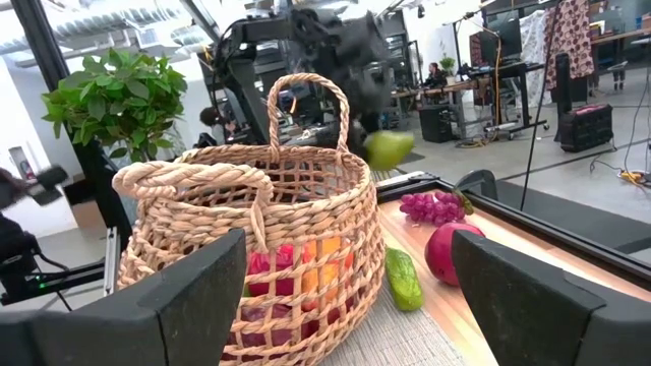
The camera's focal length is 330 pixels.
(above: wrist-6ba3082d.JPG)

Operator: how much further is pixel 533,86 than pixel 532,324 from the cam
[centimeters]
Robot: About 433 centimeters
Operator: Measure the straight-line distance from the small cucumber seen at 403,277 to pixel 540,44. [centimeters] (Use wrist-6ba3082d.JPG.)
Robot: About 502 centimeters
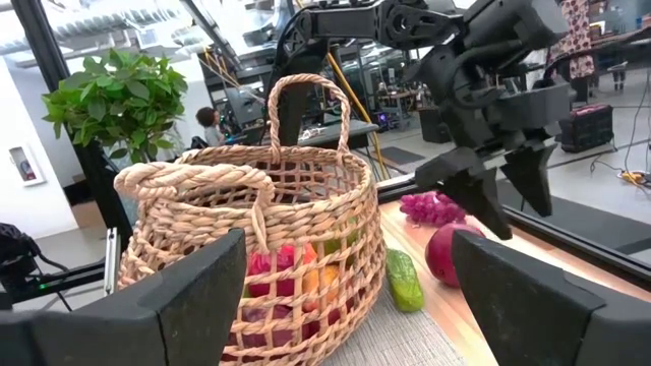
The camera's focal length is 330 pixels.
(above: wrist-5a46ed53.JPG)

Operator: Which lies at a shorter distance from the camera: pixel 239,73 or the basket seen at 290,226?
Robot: The basket seen at 290,226
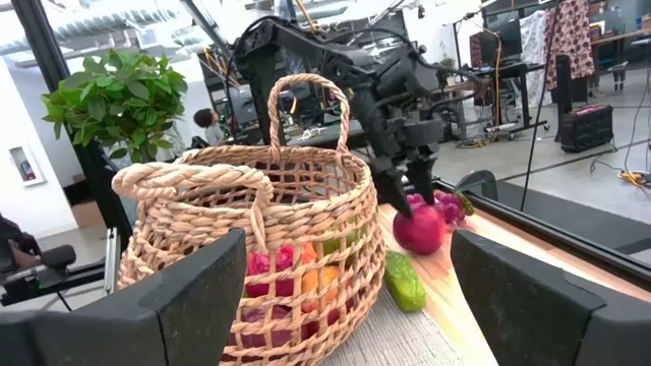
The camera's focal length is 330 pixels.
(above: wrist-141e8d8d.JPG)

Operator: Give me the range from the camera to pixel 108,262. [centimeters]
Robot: About 66 centimeters
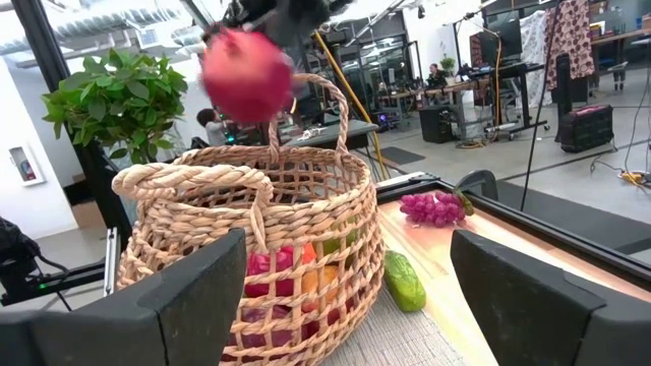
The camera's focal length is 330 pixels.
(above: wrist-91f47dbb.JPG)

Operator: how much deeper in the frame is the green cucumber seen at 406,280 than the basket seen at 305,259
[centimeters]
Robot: About 14 centimeters
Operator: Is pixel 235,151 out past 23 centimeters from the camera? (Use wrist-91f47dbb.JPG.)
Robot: Yes
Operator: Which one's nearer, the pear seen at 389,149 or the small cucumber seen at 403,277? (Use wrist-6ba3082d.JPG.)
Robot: The small cucumber
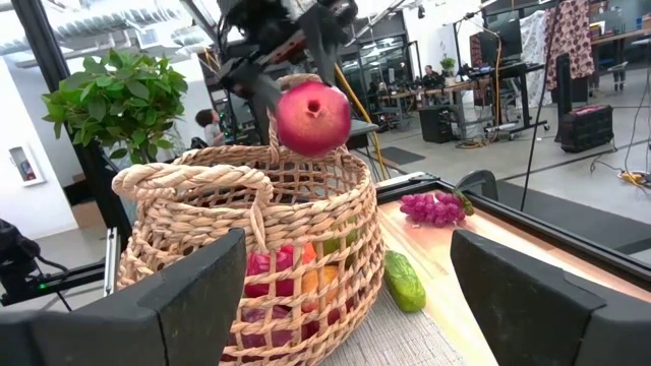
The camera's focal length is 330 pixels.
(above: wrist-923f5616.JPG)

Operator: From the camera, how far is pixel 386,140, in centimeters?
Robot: About 576 centimeters
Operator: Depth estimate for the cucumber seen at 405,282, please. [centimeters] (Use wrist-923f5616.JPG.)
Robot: About 40 centimeters
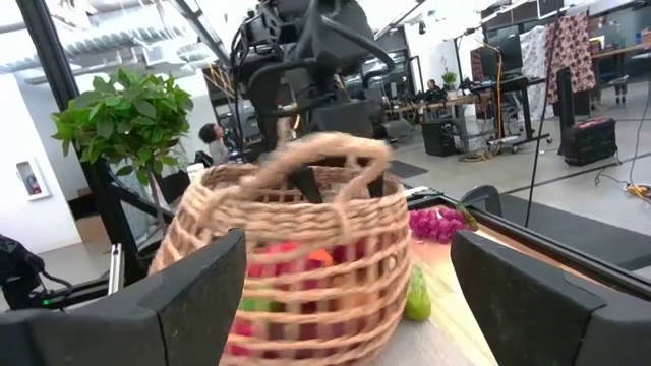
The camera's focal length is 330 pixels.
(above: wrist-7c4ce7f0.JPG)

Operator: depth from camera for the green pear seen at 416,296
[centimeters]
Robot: About 41 centimeters
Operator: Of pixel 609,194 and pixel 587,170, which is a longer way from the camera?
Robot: Pixel 587,170
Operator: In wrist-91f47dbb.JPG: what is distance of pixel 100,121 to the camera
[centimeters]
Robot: About 53 centimeters
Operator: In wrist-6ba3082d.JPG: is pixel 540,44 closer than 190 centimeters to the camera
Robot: No
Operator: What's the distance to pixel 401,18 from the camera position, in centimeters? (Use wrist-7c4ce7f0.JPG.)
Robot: About 505 centimeters
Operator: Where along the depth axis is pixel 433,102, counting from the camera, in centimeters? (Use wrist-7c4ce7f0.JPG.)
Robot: About 509 centimeters
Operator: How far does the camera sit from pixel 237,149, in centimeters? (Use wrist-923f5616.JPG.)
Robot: About 47 centimeters
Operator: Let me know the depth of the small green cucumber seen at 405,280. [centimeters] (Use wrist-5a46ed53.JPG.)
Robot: About 40 centimeters
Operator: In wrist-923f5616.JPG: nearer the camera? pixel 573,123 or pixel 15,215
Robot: Pixel 573,123
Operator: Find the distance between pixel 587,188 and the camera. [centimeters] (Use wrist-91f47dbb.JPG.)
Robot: About 255 centimeters
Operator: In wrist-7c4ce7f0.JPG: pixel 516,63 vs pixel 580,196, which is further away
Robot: Pixel 516,63
